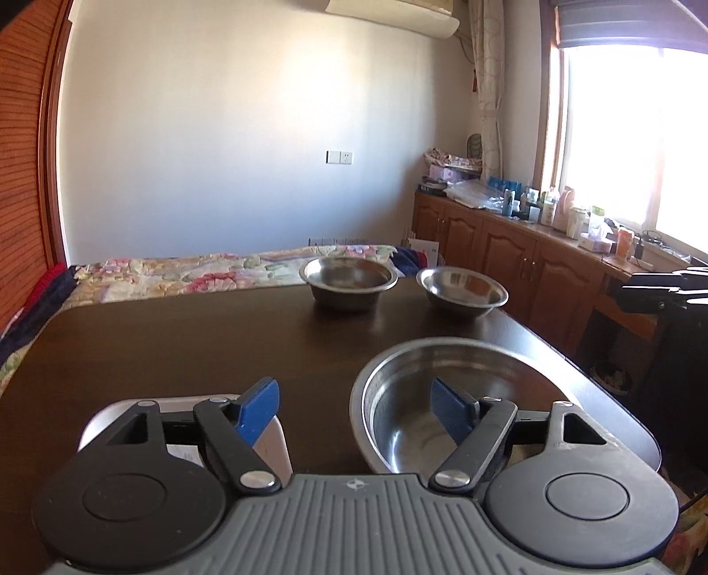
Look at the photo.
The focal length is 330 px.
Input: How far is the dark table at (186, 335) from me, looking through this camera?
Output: 0.34 m from the camera.
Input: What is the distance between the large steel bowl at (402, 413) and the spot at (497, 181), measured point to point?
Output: Close to 1.99 m.
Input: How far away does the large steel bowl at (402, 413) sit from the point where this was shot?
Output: 0.26 m from the camera.
